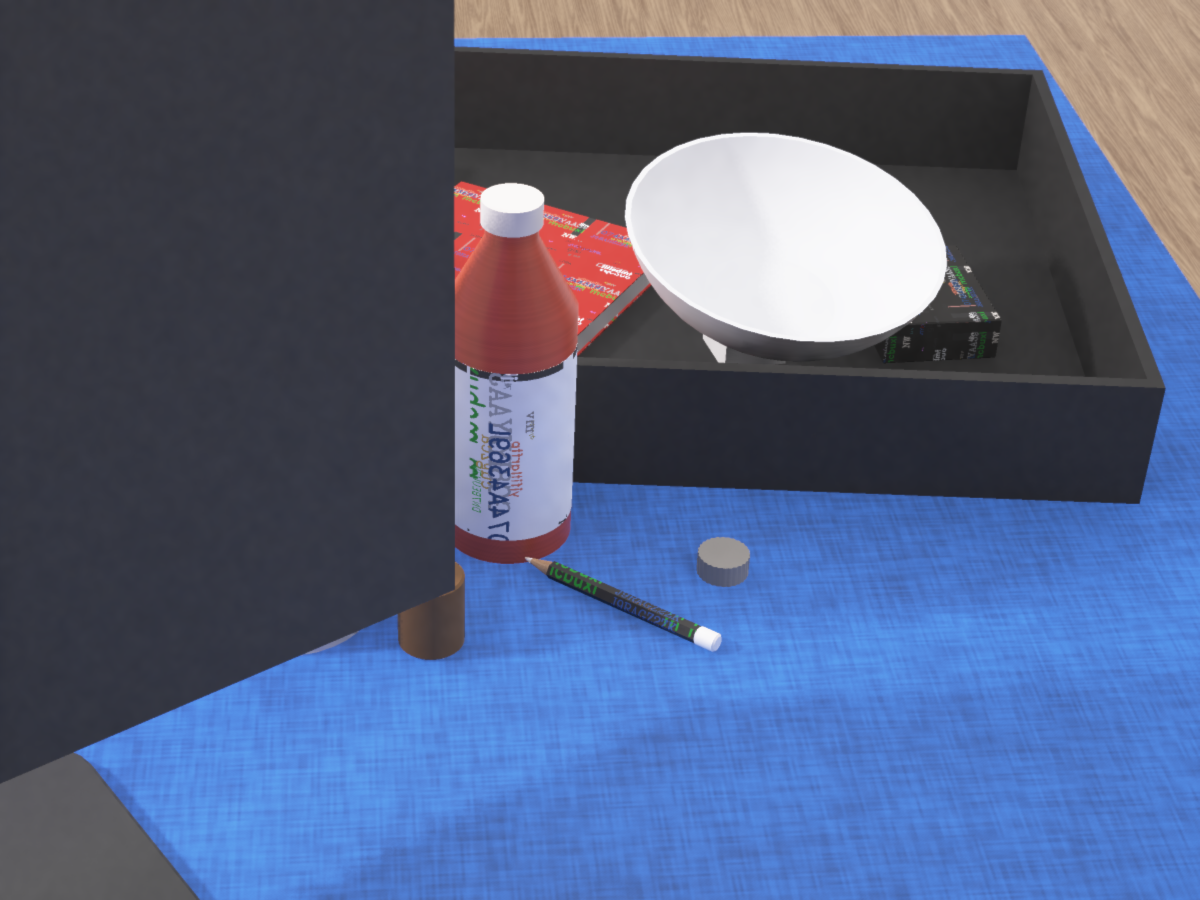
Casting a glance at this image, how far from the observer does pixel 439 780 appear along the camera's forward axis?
0.942 meters

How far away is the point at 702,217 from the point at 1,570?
0.576 meters

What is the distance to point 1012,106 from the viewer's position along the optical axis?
143.4 centimetres

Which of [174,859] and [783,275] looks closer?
[174,859]

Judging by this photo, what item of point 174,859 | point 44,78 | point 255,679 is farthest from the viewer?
point 255,679

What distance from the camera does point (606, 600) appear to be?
1045 millimetres

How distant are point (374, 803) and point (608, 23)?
2.891 meters

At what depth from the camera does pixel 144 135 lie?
2.356ft

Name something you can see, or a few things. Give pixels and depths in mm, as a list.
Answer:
- cap [723,562]: 1063 mm
- bowl [783,245]: 1249 mm

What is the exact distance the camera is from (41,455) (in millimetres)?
755

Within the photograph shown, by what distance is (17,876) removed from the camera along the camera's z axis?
34.30 inches

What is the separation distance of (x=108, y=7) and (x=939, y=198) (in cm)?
83.3

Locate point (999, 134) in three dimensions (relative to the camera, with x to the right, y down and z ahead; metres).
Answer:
(0.275, -0.217, 1.446)

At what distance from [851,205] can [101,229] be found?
61.3 cm

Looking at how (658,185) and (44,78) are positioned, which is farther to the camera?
(658,185)

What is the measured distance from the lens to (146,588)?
816mm

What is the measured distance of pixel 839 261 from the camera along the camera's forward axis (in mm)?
1239

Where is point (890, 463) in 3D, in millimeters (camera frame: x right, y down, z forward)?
(156, 7, 1127)
